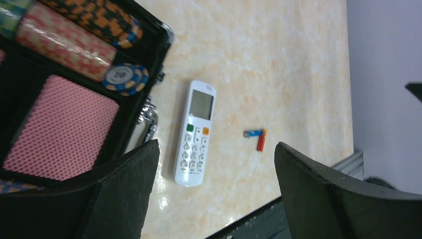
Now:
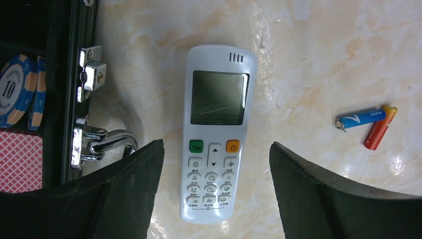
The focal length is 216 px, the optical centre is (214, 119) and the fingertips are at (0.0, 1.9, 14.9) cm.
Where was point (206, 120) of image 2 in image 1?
[195, 115]
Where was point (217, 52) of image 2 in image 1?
[202, 84]
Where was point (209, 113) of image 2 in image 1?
[197, 112]
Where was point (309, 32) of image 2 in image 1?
[230, 88]
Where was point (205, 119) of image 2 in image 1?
[195, 114]
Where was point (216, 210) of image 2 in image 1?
[195, 174]
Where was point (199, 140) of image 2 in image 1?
[191, 125]
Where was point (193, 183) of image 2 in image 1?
[185, 152]
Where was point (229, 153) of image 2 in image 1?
[204, 135]
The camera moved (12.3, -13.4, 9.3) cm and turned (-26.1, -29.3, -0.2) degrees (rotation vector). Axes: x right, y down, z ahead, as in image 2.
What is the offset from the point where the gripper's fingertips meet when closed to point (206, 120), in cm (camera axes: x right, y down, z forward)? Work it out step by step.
In image 1: (195, 115)
Lens distortion: small
With the camera's turn undone = (195, 115) rotated by (26.1, 29.3, 0.2) degrees = (319, 0)
Shift in y = 0 - 120 = -120 px
Pixels from centre = 0 - 119 = -119 px
Depth = (focal length * move down - pixels from centre * move ahead) / shift = (216 * (-13.4) - (-119) * 9.3) / (-120) = (-2894.4 - (-1106.7)) / (-120) = -1787.7 / (-120) = 14.9 cm
Right of the camera = (x - centre x) * depth / focal length = (206 - 214) * 14.9 / 216 = -0.6 cm
Down from the camera = (y - centre y) * depth / focal length = (120 - 119) * 14.9 / 216 = 0.1 cm
Offset = (right, down, depth) - fingertips = (-0.6, 0.1, 14.9) - (0.0, 1.9, 14.9) = (-0.6, -1.8, 0.0) cm
Between the fingers? maybe
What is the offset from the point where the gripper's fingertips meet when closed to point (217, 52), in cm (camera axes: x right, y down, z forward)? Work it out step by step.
In image 1: (202, 84)
Lens distortion: small
With the camera's turn undone = (202, 84) rotated by (26.1, 29.3, 0.2) degrees = (334, -50)
Shift in x = 334 - 217 = 117 px
Pixels from centre = 334 - 214 = 120 px
Depth = (focal length * move right - pixels from centre * move ahead) / shift = (216 * 12.3 - 120 * 9.3) / 117 = (2656.8 - 1116) / 117 = 1540.8 / 117 = 13.2 cm
Right of the camera = (x - centre x) * depth / focal length = (217 - 214) * 13.2 / 216 = 0.2 cm
Down from the camera = (y - centre y) * depth / focal length = (52 - 119) * 13.2 / 216 = -4.1 cm
Offset = (right, down, depth) - fingertips = (0.2, -4.1, 13.2) - (0.0, 1.9, 14.9) = (0.2, -6.0, -1.7) cm
Between the fingers? no
